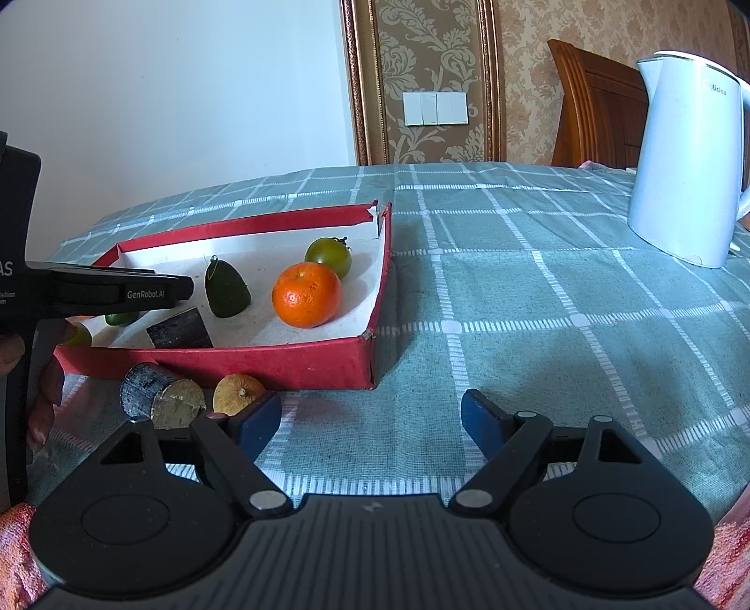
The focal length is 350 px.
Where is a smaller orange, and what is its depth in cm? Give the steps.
Position in the image: (305, 295)
Edge pixels: (271, 295), (341, 295)
Size in pixels = 341 - 271 = 70 px
True size: about 4.4 cm
Depth = focal length * true size / size in pixels = 350 * 4.4 / 70 = 22.0 cm
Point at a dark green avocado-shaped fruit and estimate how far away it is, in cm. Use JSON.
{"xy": [228, 293], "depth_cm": 23.3}
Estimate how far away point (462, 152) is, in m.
0.844
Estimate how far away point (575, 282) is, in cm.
24.3
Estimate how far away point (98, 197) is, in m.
0.745
